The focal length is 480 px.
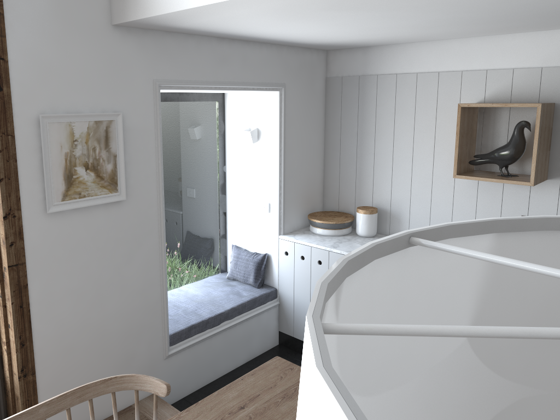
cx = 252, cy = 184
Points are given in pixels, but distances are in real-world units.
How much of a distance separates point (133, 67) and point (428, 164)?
6.84ft

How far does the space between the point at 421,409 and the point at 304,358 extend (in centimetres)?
25

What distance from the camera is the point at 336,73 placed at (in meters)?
3.81

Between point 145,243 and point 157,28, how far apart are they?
1200mm

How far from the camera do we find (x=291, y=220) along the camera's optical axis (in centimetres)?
376

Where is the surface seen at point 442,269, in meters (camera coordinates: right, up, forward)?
(0.14, -0.06, 0.37)

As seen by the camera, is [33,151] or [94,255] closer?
[33,151]

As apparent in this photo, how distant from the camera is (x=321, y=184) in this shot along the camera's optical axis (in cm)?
399

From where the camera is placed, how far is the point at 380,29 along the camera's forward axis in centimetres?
272

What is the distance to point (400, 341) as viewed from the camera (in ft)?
1.18

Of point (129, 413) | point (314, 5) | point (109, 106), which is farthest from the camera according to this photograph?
point (129, 413)

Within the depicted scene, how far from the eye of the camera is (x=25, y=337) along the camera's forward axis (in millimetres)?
2340

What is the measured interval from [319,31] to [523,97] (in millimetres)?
1306

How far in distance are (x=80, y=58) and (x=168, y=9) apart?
0.55 meters

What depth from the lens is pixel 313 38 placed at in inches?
120

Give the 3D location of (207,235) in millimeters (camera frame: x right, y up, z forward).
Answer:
(-363, -424, 3947)

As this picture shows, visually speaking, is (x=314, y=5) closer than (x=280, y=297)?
Yes

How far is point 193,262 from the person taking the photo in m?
3.87

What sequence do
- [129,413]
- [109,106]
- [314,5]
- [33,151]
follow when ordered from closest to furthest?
[314,5], [33,151], [109,106], [129,413]

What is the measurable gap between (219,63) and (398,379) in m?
2.84

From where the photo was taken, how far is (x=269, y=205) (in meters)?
3.70

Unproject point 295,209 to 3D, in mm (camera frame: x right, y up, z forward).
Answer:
(341, -196, 3781)

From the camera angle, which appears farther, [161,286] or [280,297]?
[280,297]
